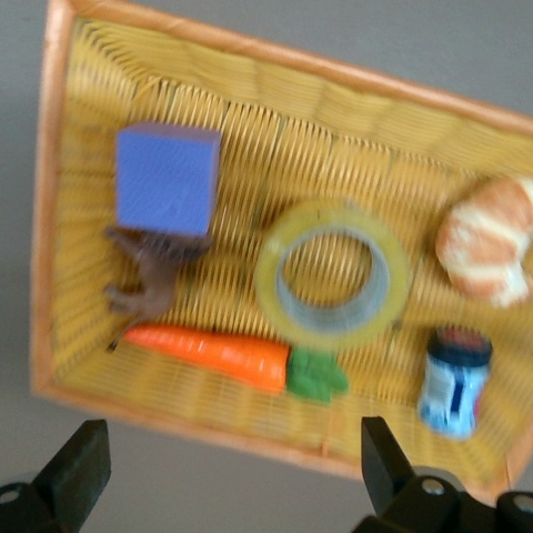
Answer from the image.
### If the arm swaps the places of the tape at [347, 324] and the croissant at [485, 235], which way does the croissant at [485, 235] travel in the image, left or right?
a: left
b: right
a

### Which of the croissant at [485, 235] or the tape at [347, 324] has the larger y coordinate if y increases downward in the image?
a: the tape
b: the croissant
a

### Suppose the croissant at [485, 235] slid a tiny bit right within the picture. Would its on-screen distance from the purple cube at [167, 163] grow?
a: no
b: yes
b

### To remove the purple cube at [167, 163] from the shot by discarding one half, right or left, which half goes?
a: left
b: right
a

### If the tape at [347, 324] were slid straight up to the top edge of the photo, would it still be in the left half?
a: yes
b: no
b

